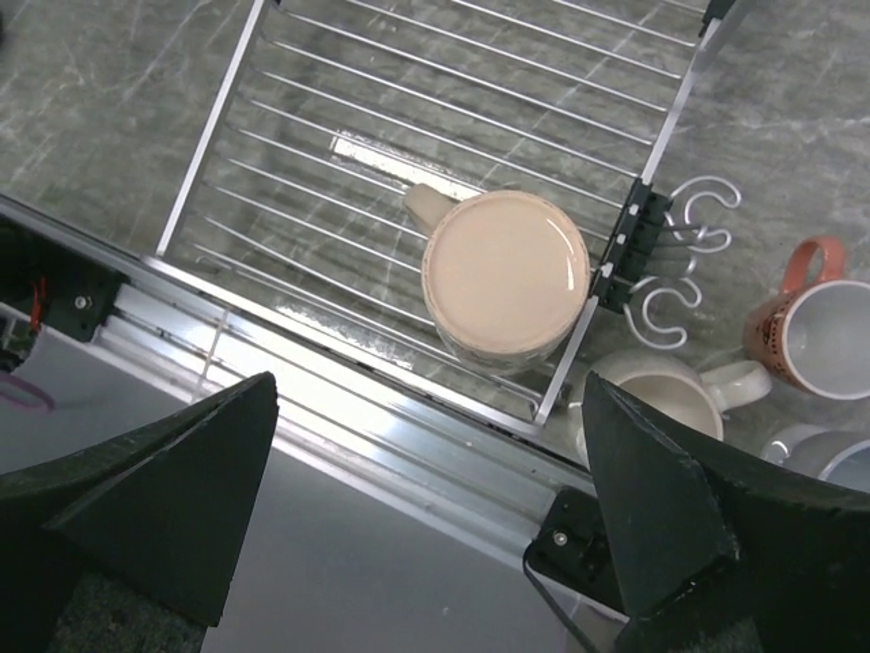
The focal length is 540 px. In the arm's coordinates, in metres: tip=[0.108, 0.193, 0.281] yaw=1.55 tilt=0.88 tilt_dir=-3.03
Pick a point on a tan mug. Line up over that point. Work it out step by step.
Tan mug: at (506, 259)
Spot straight below the gripper: (471, 363)
Error right in the picture ~ 0.017 m
Error up in the picture ~ 0.046 m
Picture right, in the arm's axes = (cos(yaw), sin(yaw)) = (cos(1.55), sin(1.55)) = (0.021, 1.000)
Picture up, in the arm's axes = (-sin(yaw), cos(yaw)) = (-1.000, 0.021)
Move = error right * picture right + error up * picture up = 0.017 * (0.021, 1.000) + 0.046 * (-1.000, 0.021) = (-0.046, 0.018) m
New position = tip + move = (0.108, 0.193) + (-0.046, 0.018) = (0.062, 0.211) m
Distance to move = sqrt((-0.046)**2 + 0.018**2) = 0.049 m
Lined up already (within 0.02 m)? 0.049 >= 0.02, so no
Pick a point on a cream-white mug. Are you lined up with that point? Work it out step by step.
Cream-white mug: at (693, 397)
Spot straight below the gripper: (471, 363)
Error right in the picture ~ 0.123 m
Error up in the picture ~ -0.027 m
Picture right, in the arm's axes = (cos(yaw), sin(yaw)) = (cos(1.55), sin(1.55)) = (0.021, 1.000)
Picture up, in the arm's axes = (-sin(yaw), cos(yaw)) = (-1.000, 0.021)
Move = error right * picture right + error up * picture up = 0.123 * (0.021, 1.000) + (-0.027) * (-1.000, 0.021) = (0.030, 0.122) m
New position = tip + move = (0.108, 0.193) + (0.030, 0.122) = (0.138, 0.315) m
Distance to move = sqrt(0.030**2 + 0.122**2) = 0.126 m
Lined up (within 0.02 m)? 0.126 >= 0.02, so no
